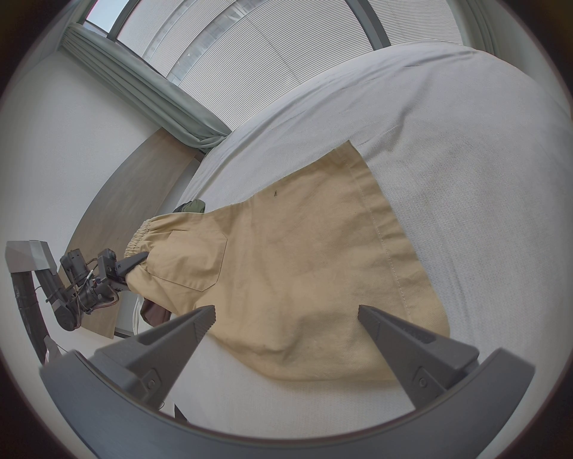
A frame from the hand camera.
The point at (220,172) appears at a camera distance of 56.0 cm.
The z-distance from the camera to the point at (329,170) is 19.5 cm.
Between the point at (287,228) and the point at (197,123), the object deeper in the scene is the point at (197,123).
Of the point at (312,135) and the point at (262,263), the shallower in depth is the point at (262,263).
Looking through the camera, the point at (340,120) is about 25.8 cm away.
